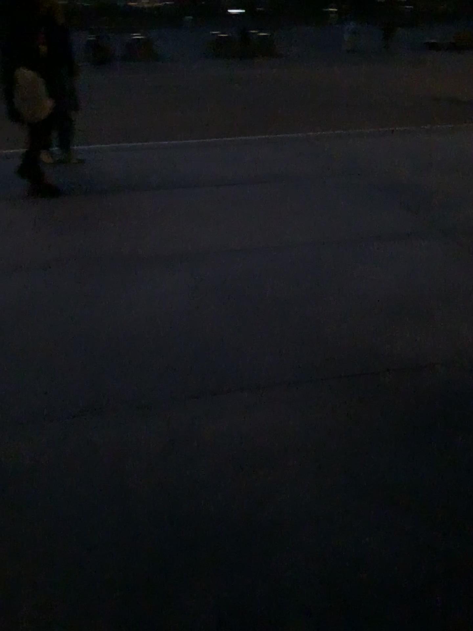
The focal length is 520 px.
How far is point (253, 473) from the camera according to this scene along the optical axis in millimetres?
1773

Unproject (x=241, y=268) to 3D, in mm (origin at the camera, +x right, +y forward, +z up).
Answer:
(36, 3145, 240)

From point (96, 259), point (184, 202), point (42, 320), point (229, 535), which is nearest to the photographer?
point (229, 535)

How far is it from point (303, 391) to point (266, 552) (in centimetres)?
75

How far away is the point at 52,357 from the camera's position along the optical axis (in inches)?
93.0

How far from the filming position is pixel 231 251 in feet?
11.0

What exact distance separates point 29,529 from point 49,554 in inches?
4.7

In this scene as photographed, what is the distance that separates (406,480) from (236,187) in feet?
10.7

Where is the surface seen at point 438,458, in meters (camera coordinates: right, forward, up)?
(0.70, 1.82, -0.52)

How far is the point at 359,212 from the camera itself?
13.0 ft

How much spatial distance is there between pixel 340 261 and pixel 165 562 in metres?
2.17

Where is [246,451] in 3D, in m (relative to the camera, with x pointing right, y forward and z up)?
(0.04, 1.86, -0.51)

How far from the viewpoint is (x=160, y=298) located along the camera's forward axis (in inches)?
111

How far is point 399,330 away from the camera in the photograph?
8.33 feet

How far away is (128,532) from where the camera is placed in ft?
5.18

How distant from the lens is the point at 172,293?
2879 mm

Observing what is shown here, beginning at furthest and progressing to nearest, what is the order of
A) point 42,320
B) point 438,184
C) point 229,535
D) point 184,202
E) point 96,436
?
point 438,184, point 184,202, point 42,320, point 96,436, point 229,535

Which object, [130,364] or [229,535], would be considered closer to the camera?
[229,535]

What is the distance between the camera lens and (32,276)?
3090 mm

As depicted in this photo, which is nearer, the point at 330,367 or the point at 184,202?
the point at 330,367

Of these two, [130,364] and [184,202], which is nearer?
[130,364]

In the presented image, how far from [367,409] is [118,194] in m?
3.08

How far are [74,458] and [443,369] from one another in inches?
60.9
